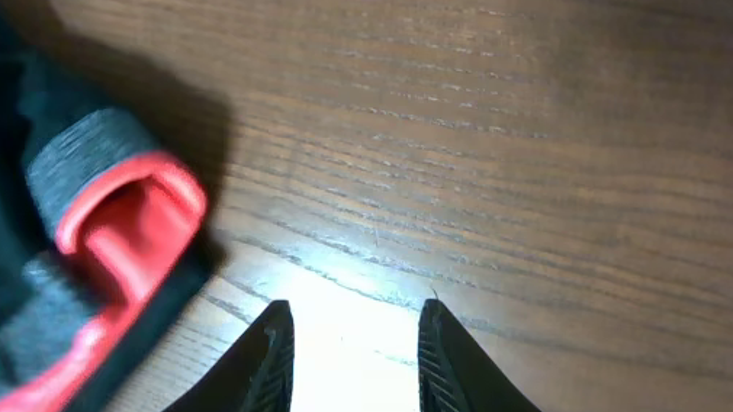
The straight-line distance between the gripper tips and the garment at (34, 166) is 20.1cm.
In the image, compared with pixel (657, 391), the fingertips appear higher.
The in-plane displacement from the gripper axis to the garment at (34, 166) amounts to 15.4cm to the left and 2.1cm down.
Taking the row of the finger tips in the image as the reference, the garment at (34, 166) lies above it.
